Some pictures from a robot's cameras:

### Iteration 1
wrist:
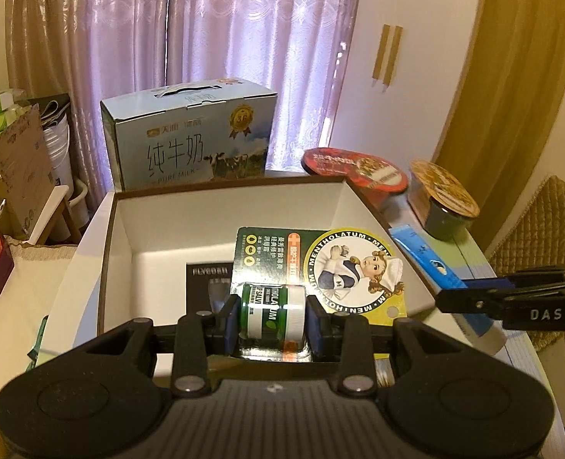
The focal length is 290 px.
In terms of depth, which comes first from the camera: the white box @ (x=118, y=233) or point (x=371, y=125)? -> Of the white box @ (x=118, y=233) and point (x=371, y=125), the camera is closer to the white box @ (x=118, y=233).
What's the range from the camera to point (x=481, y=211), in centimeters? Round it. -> The distance from the camera to point (x=481, y=211) is 81 cm.
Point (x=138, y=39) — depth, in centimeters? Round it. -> The camera is separated from point (x=138, y=39) by 96 cm.

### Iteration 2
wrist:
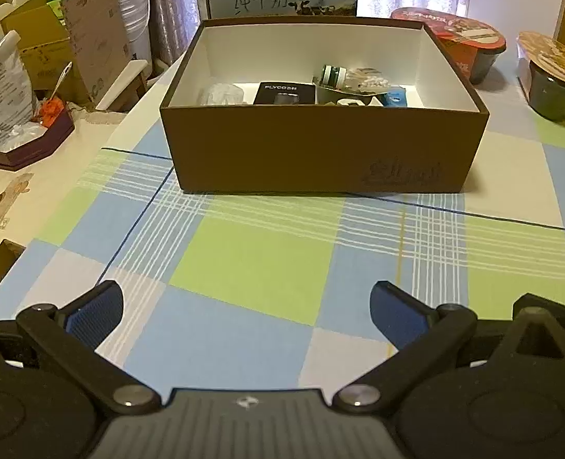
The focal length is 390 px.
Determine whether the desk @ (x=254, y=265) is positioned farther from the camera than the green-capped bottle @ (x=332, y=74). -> No.
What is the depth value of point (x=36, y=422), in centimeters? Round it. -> The estimated depth of point (x=36, y=422) from the camera is 5 cm.
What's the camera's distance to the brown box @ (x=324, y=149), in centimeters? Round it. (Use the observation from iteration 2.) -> The brown box @ (x=324, y=149) appears at a camera distance of 39 cm.
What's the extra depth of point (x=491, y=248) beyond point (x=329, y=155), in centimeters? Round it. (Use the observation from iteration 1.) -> The distance from the camera to point (x=491, y=248) exceeds that to point (x=329, y=155) by 38 cm.
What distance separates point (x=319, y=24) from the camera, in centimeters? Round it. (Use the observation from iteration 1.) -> From the lens, point (x=319, y=24) is about 103 cm away.
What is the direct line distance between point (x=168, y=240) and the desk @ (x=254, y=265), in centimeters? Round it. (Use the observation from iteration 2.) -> Taking depth into account, point (x=168, y=240) and the desk @ (x=254, y=265) are 10 cm apart.
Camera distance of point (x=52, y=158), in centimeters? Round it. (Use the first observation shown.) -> In camera coordinates, point (x=52, y=158) has a depth of 98 cm.
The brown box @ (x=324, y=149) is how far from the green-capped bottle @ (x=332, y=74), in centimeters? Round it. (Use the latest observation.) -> A straight line from the green-capped bottle @ (x=332, y=74) to the brown box @ (x=324, y=149) would be 18 cm long.
